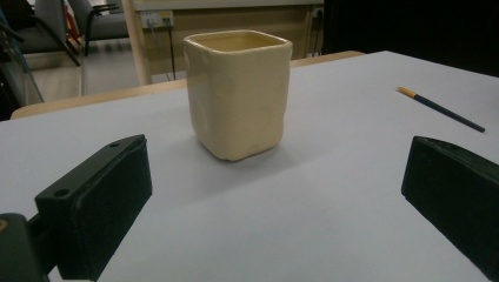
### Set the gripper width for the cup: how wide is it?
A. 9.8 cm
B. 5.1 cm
A

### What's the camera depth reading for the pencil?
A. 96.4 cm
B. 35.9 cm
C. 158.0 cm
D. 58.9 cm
B

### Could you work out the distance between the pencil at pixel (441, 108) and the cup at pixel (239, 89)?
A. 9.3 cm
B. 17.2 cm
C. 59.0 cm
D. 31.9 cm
D

